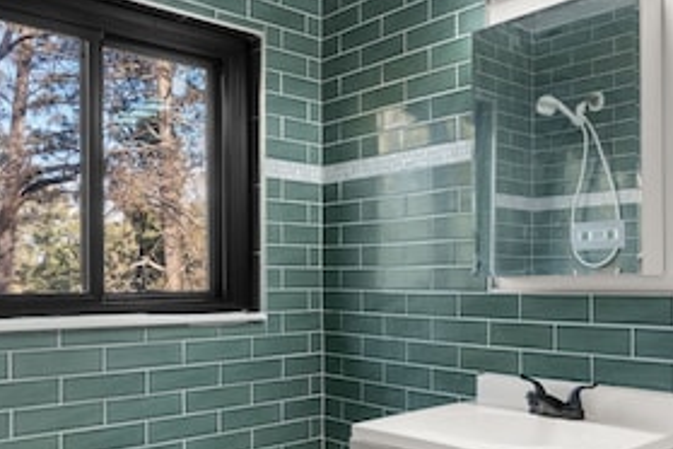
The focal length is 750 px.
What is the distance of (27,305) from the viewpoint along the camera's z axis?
2.44 meters

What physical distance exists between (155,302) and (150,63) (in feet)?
2.66

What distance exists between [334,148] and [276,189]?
0.28 m

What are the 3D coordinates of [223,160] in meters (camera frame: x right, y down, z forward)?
(-0.38, -0.22, 2.85)

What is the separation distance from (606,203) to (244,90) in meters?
1.51

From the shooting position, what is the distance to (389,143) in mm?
2666

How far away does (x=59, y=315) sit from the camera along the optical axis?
2.46m

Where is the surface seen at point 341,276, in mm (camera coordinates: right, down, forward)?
(32, 199, 2853)

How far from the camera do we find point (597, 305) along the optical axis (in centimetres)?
192

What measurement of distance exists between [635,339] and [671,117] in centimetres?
58

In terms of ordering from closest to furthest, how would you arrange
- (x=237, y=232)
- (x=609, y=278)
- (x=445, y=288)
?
(x=609, y=278)
(x=445, y=288)
(x=237, y=232)

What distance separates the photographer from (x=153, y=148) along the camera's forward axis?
2.74m

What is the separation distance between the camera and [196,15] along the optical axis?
271 cm

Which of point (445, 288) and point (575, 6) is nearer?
point (575, 6)

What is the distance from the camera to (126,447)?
2473 mm

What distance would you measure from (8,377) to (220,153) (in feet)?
3.34

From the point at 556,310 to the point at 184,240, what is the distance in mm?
1362

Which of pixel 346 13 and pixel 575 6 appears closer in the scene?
pixel 575 6

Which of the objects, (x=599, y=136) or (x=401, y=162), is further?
(x=401, y=162)

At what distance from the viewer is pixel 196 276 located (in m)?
2.79

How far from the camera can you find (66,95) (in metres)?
2.58

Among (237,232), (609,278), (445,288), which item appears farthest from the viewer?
(237,232)

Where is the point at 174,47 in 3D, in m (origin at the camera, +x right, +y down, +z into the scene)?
(-0.52, -0.59, 2.75)
